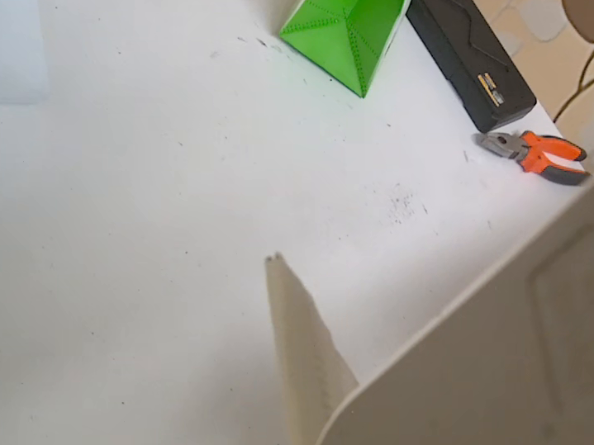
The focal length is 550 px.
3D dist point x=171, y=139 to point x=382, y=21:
205 millimetres.
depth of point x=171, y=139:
459 millimetres.
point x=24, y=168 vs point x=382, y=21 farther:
Point x=382, y=21.
